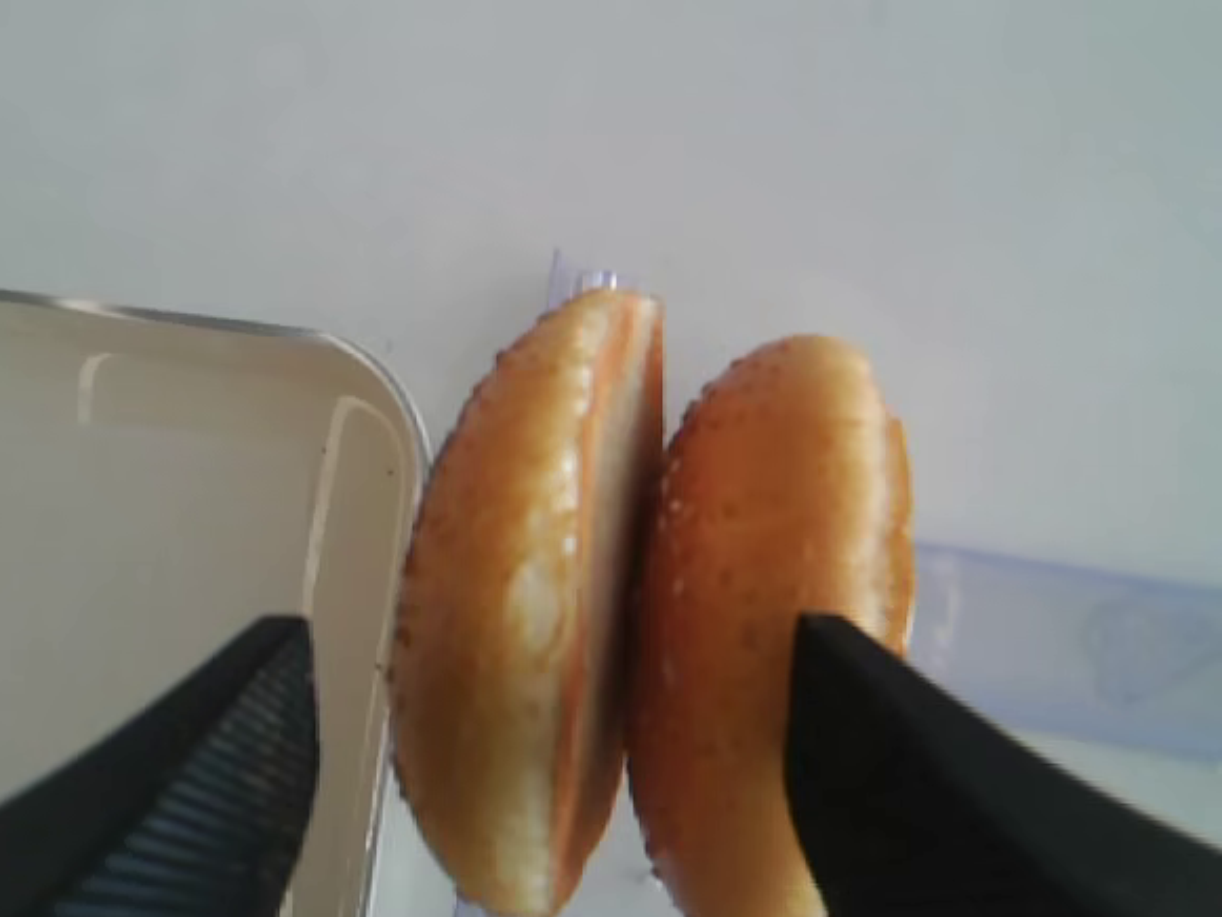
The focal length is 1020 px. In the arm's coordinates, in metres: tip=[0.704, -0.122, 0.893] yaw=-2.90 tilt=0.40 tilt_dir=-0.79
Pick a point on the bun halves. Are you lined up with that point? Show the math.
Bun halves: at (655, 629)
Where the gripper would land: (555, 678)
Error right in the image: about 0.010 m
Error up in the image: about 0.003 m
Image right, in the arm's axes = (cos(yaw), sin(yaw)) = (cos(-2.90), sin(-2.90)) = (-0.971, -0.239)
Image up, in the arm's axes = (-sin(yaw), cos(yaw)) = (0.239, -0.971)
Move = error right * image right + error up * image up = 0.010 * (-0.971, -0.239) + 0.003 * (0.239, -0.971) = (-0.009, -0.005) m
New position = tip + move = (0.704, -0.122) + (-0.009, -0.005) = (0.695, -0.127) m
Length of the move = sqrt((-0.009)^2 + (-0.005)^2) = 0.010 m
Lined up (within 0.02 m)? 0.010 < 0.02, so yes
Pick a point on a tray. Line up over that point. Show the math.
Tray: at (108, 549)
Where the gripper would land: (555, 678)
Error right in the image: about -0.125 m
Error up in the image: about 0.002 m
Image right, in the arm's axes = (cos(yaw), sin(yaw)) = (cos(-2.90), sin(-2.90)) = (-0.971, -0.239)
Image up, in the arm's axes = (-sin(yaw), cos(yaw)) = (0.239, -0.971)
Move = error right * image right + error up * image up = -0.125 * (-0.971, -0.239) + 0.002 * (0.239, -0.971) = (0.122, 0.028) m
New position = tip + move = (0.704, -0.122) + (0.122, 0.028) = (0.826, -0.094) m
Length of the move = sqrt(0.122^2 + 0.028^2) = 0.125 m
Lined up before moving (within 0.02 m)? 0.125 >= 0.02, so no
